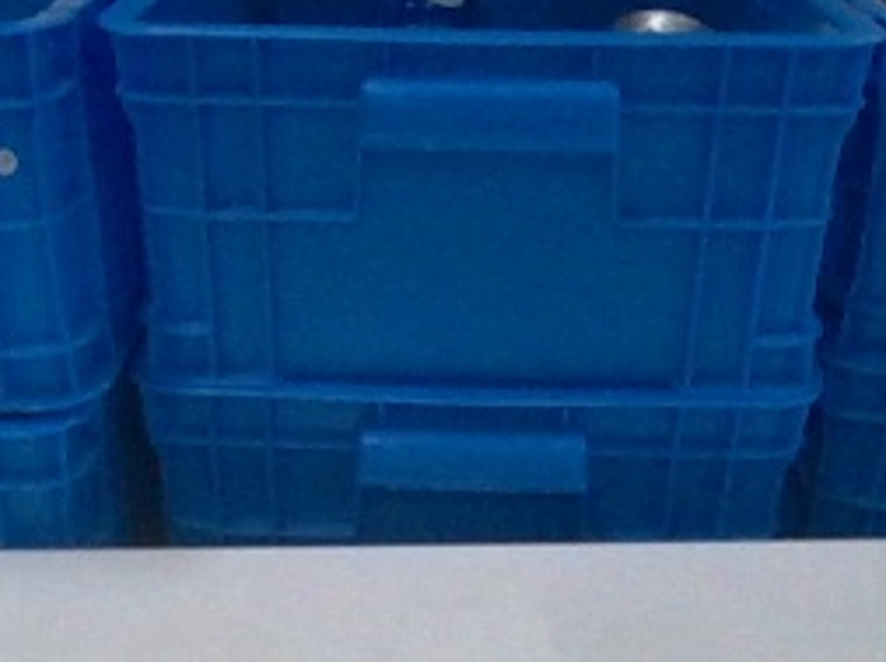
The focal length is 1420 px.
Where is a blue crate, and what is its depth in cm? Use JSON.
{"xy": [523, 201], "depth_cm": 58.3}
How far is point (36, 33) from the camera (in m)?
0.515
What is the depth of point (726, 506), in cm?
65.6
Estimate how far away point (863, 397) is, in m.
0.666
